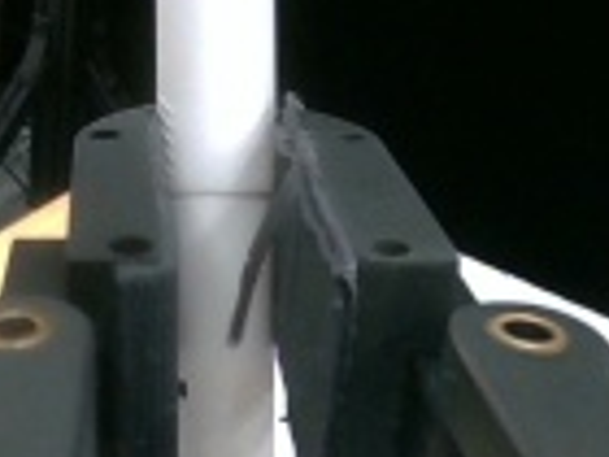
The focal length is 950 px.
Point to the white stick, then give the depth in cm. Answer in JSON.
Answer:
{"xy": [219, 415], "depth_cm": 10.3}

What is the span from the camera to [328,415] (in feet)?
0.29

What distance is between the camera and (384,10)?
3.656 feet

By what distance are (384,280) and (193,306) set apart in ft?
0.08

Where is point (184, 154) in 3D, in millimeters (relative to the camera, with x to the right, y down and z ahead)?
(-14, -8, 105)

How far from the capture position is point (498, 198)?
1132mm

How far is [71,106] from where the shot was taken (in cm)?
139.9

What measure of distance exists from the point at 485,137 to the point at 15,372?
1070 mm

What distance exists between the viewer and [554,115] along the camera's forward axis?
1070 millimetres

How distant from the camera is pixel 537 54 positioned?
1054mm

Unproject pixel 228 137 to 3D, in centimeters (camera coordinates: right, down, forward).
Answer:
(-0.9, -1.0, 10.5)

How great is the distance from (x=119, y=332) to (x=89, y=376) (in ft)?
0.04

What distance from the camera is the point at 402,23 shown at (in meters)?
1.11

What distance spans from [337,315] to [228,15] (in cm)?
3.7

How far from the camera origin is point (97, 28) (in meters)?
1.35
